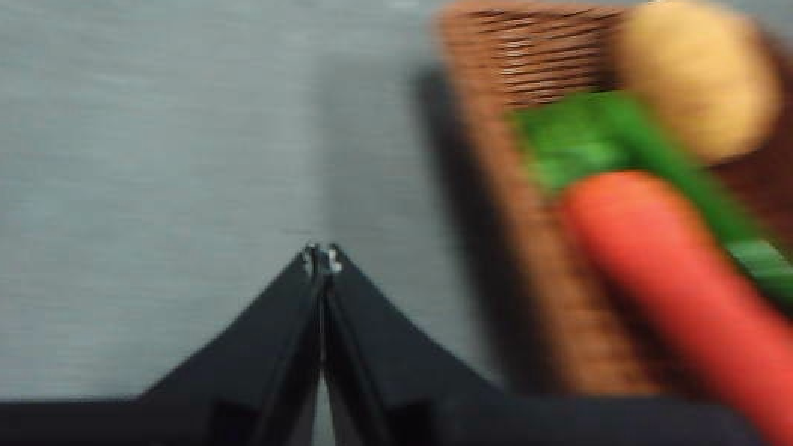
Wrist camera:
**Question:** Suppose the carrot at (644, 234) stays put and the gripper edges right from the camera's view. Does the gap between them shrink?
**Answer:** yes

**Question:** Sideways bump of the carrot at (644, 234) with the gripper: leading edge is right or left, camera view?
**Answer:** right

